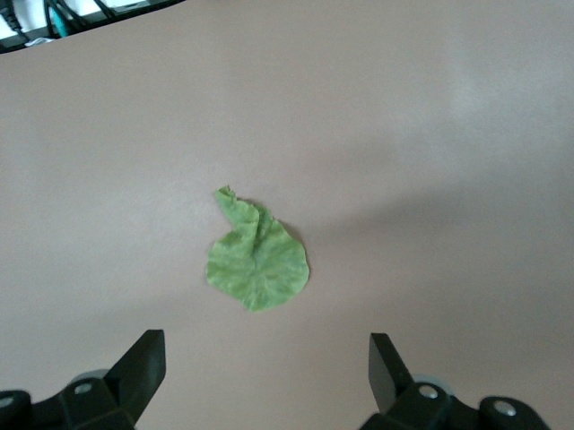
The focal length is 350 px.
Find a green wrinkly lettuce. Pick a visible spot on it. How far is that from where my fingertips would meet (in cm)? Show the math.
Where the fingertips would meet: pixel (267, 350), depth ~ 16.4 cm
Green wrinkly lettuce: pixel (257, 264), depth ~ 39.8 cm
Ahead = object depth - fingertip depth = 39.8 - 16.4 = 23.4 cm
Right of the fingertips ~ -2.6 cm
Down from the fingertips ~ -1.0 cm
Straight-line distance = sqrt(ahead**2 + right**2 + down**2) = sqrt(23.4**2 + (-2.6)**2 + (-1.0)**2) = 23.6 cm
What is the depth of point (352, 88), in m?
0.382
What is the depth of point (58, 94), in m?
0.384
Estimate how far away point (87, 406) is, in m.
0.098
